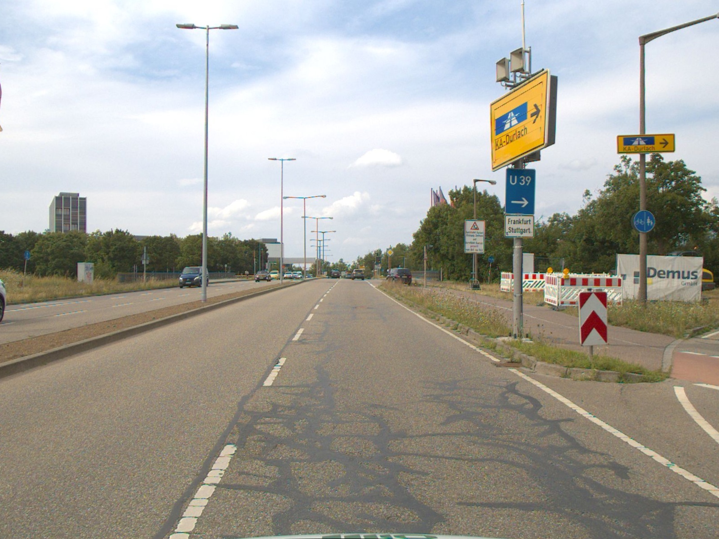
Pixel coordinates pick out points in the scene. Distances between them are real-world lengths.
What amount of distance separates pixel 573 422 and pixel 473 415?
99 cm

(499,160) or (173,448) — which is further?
(499,160)

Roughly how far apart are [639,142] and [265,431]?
17.2 meters

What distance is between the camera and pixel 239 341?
14585 millimetres

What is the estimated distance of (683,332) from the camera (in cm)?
1831

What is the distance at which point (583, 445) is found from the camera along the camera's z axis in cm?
648

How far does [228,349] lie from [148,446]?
7145 mm

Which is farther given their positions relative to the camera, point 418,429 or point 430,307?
point 430,307

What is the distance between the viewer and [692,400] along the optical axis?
883cm

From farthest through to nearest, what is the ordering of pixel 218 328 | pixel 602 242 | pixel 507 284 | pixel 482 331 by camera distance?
pixel 602 242 → pixel 507 284 → pixel 218 328 → pixel 482 331

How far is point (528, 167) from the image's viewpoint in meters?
14.7

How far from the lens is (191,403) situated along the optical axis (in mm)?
7980

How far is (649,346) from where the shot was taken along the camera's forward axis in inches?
593

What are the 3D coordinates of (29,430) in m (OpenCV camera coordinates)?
(-3.00, 1.40, 6.53)

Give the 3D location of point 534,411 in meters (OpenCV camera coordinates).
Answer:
(1.94, 1.50, 8.10)

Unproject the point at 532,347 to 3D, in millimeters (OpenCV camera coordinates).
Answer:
(2913, 1258, 12343)

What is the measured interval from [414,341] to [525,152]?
4.23 meters

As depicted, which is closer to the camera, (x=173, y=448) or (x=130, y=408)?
(x=173, y=448)

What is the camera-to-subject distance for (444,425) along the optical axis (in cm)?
710

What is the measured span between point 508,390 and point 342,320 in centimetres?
1177

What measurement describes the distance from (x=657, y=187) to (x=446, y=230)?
23669 millimetres

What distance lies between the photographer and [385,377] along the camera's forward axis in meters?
10.0

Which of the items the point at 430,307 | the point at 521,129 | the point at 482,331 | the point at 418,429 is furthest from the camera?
the point at 430,307
